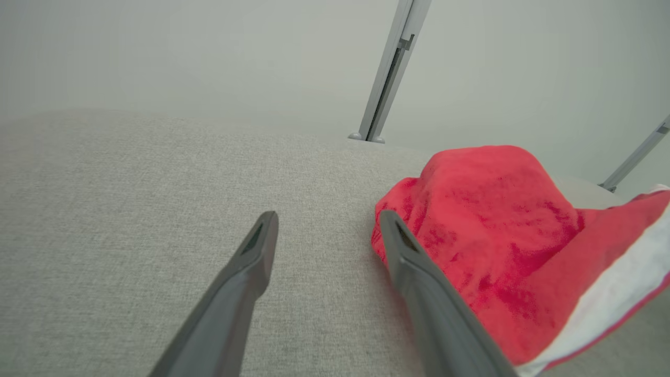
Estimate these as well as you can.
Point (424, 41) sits 62 cm from the camera.
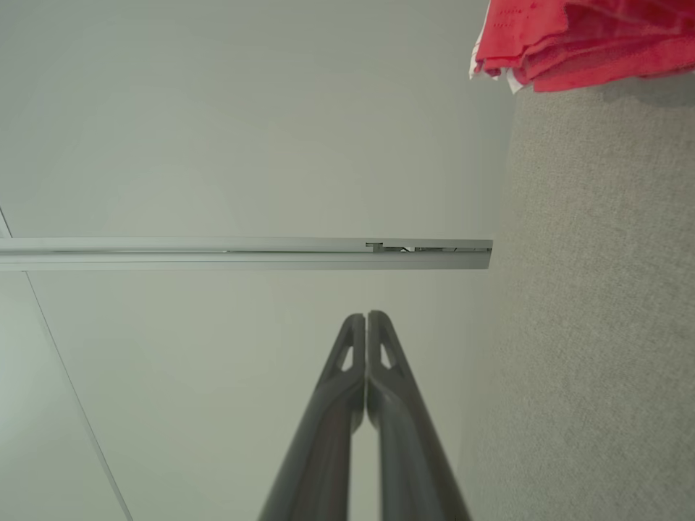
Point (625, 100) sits 19 cm from the camera.
